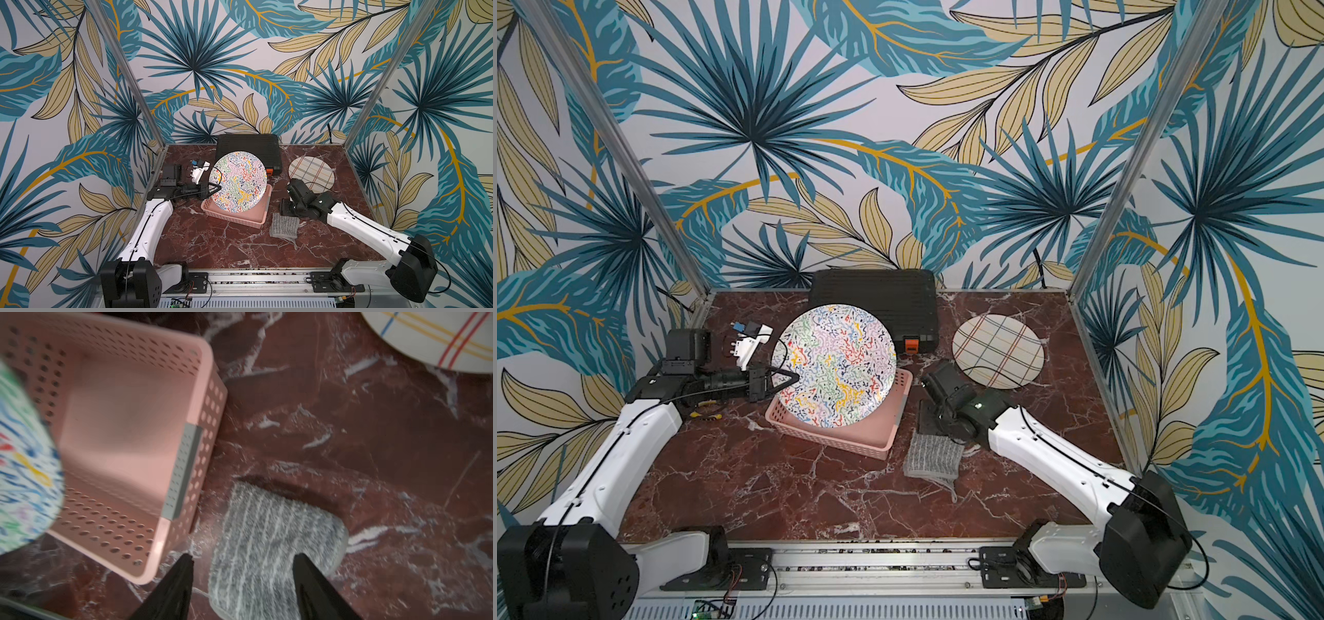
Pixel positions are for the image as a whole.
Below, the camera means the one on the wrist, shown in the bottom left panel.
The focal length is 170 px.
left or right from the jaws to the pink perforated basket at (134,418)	Left
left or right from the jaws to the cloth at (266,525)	Right
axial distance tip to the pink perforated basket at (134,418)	0.193 m
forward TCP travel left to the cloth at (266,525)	0.071 m
